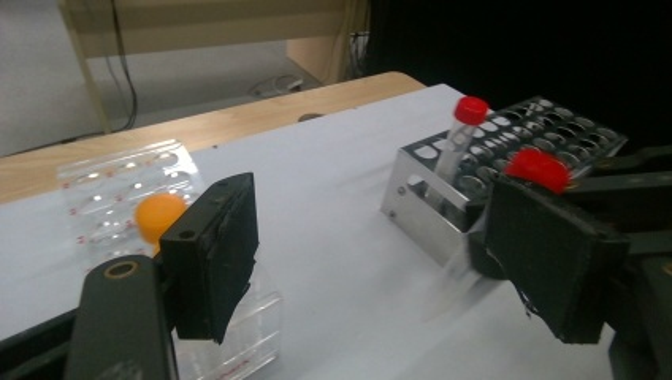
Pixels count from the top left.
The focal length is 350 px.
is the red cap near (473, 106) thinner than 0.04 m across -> Yes.
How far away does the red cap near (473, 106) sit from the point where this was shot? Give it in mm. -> 229
